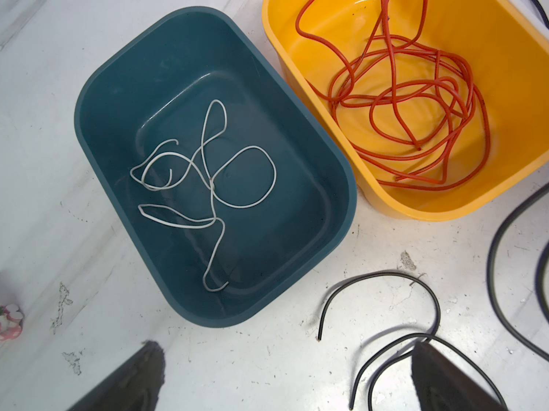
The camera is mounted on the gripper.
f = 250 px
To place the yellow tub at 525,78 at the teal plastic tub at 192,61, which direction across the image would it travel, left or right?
left
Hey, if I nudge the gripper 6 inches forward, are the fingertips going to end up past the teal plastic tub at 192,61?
no
